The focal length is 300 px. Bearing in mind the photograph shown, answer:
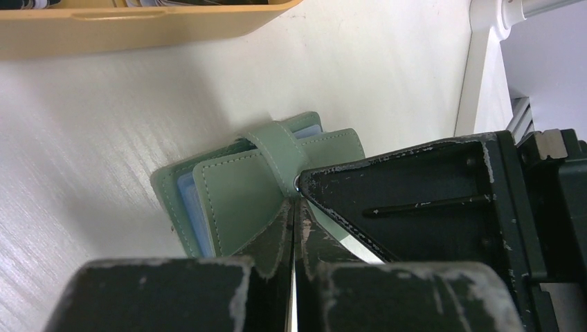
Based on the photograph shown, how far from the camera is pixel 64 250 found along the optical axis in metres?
0.111

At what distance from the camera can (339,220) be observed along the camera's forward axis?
0.131 m

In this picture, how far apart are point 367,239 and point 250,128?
8.3 cm

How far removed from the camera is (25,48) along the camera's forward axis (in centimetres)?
9.2

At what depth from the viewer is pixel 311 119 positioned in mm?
184

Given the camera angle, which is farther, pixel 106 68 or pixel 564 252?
pixel 106 68

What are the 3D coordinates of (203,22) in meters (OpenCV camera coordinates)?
(-0.035, -0.054, 0.110)

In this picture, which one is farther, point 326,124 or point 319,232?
point 326,124

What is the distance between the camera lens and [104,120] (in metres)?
0.119

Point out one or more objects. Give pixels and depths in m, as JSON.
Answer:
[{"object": "grey-green card holder", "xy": [236, 190], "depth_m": 0.133}]

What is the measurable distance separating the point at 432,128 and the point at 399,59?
0.079 metres

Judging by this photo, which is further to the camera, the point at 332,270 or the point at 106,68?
the point at 106,68

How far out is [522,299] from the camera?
0.293 feet

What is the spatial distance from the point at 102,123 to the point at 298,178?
86 mm

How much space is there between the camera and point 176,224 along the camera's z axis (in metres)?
0.135

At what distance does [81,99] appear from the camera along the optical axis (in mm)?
114

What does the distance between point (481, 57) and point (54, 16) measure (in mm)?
373

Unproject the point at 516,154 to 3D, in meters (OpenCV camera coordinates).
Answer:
(0.073, -0.004, 0.099)
